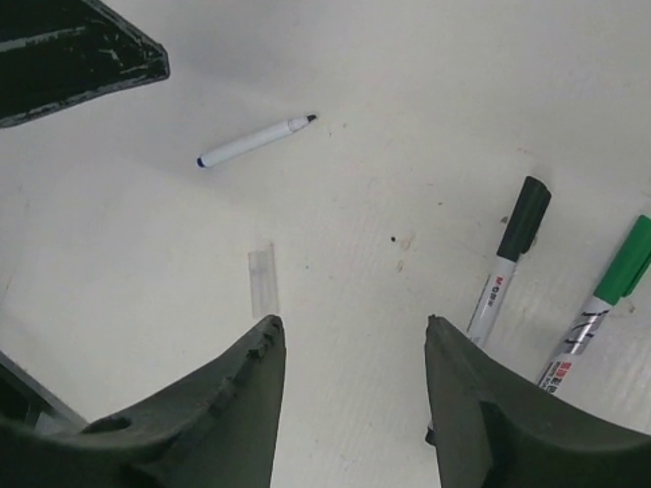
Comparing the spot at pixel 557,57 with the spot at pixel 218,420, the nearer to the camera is the spot at pixel 218,420.
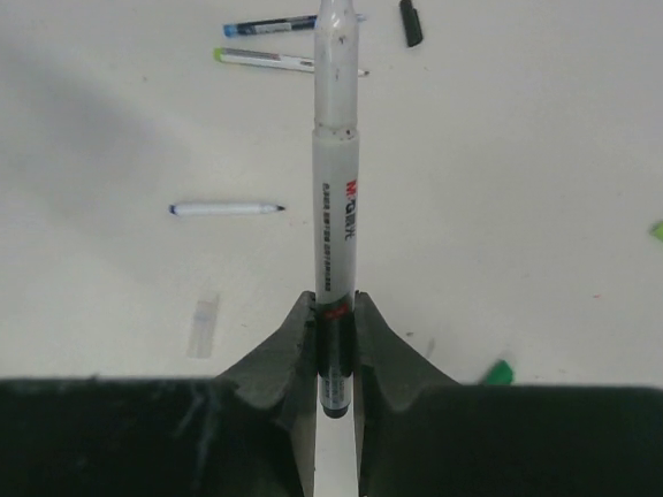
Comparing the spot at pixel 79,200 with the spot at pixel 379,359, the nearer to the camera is the spot at pixel 379,359.
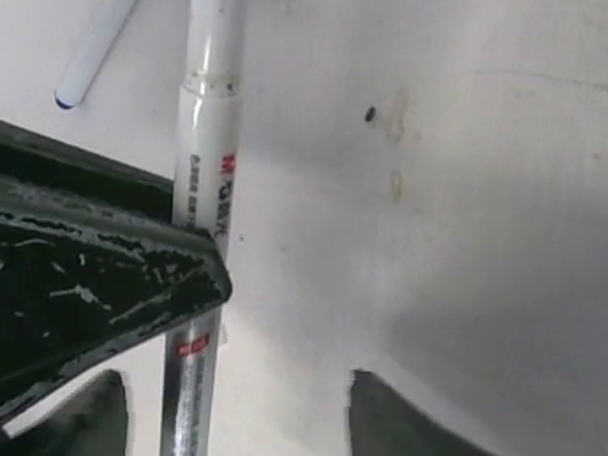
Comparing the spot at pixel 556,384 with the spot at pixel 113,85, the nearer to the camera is the spot at pixel 556,384.
